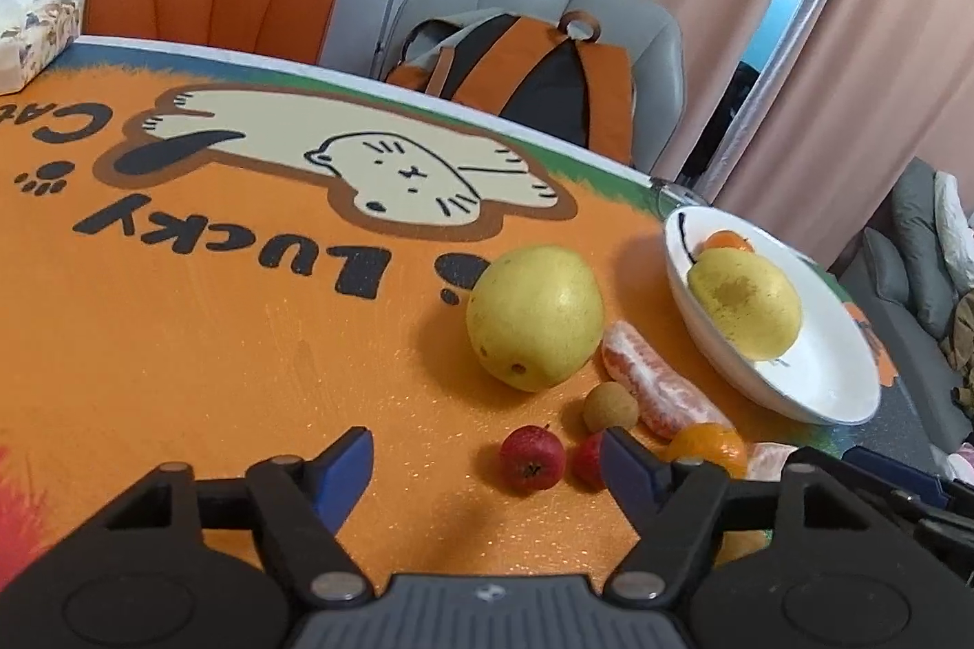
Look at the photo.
Q1. Suppose a life-size photo of the small red fruit at [533, 456] is scaled to the real-world size of the round yellow pear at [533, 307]. Does it get enlarged?
(A) no
(B) yes
A1. (B) yes

Q2. If a lid made to fit the small red fruit at [533, 456] were put over the round yellow pear, would it be too small?
(A) no
(B) yes
A2. (B) yes

